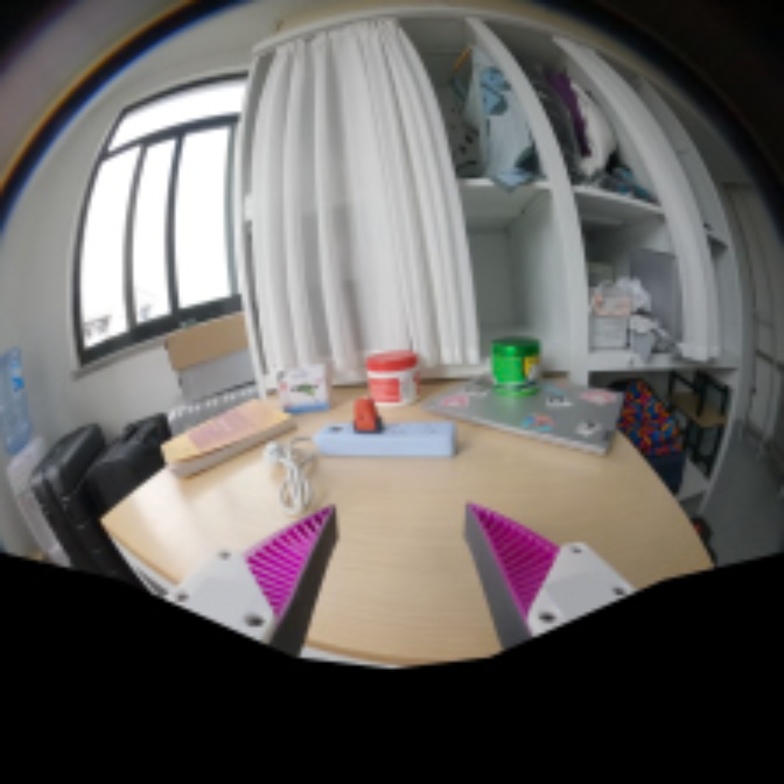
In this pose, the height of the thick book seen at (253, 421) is 3.3 centimeters.
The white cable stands 3.1 centimeters high.
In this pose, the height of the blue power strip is 3.2 centimeters.
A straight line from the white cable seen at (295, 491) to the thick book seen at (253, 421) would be 24.2 centimeters long.
